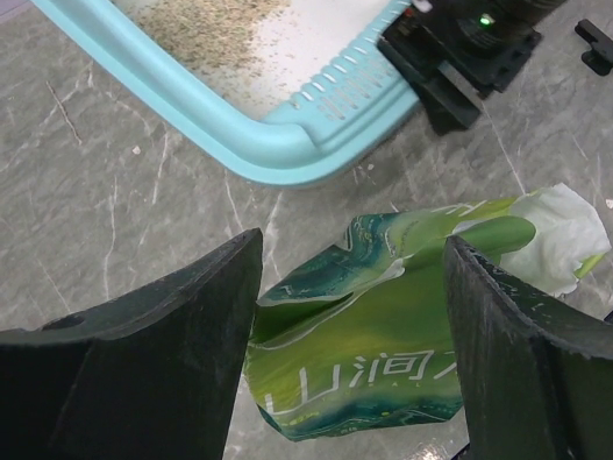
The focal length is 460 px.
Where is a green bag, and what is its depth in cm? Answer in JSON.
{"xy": [350, 347], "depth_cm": 22.5}
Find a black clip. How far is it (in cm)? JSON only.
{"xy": [606, 56], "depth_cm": 49.5}
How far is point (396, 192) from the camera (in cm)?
46.8
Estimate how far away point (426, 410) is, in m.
0.291
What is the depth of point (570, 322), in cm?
8.0
